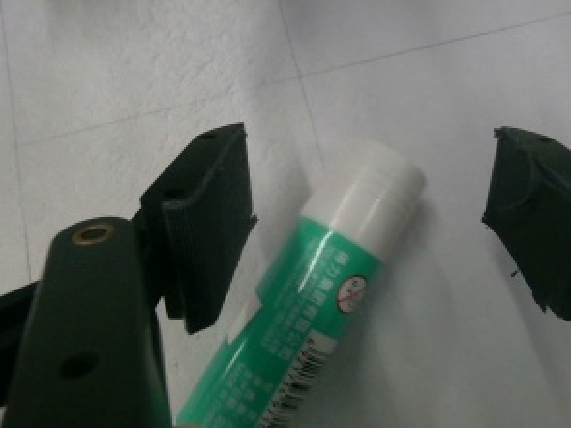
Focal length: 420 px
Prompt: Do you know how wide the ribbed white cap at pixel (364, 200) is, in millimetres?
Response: approximately 24 mm

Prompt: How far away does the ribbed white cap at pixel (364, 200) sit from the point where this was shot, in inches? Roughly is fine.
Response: approximately 4 in

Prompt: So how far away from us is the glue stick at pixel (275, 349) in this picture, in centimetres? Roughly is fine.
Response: approximately 9 cm

